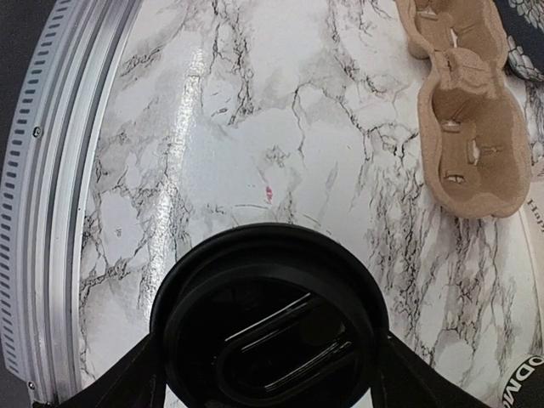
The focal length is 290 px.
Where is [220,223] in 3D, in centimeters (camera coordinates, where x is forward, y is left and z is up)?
(20.6, 3.2, -1.5)

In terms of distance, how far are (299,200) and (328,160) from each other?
3.5 cm

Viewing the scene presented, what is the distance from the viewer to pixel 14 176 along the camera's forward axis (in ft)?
0.708

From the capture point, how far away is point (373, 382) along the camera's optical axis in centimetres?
8.7

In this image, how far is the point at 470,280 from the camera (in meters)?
0.201

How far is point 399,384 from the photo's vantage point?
69 millimetres

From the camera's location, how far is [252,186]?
20.6cm

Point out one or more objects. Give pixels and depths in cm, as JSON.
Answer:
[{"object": "brown cardboard cup carrier", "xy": [467, 127], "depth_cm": 20.0}]

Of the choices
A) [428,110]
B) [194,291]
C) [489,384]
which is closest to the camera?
[194,291]

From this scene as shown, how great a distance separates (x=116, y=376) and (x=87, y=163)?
0.200 metres

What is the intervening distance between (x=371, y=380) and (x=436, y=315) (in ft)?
0.516

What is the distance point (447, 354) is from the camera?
7.88 inches

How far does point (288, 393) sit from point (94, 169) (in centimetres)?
21.4

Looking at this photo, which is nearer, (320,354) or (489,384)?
(320,354)

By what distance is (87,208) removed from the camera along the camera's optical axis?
0.690 ft

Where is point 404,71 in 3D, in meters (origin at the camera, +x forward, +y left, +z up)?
(0.204, -0.113, 0.106)

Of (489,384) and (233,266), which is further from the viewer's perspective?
(489,384)

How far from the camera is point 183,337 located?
0.085 meters
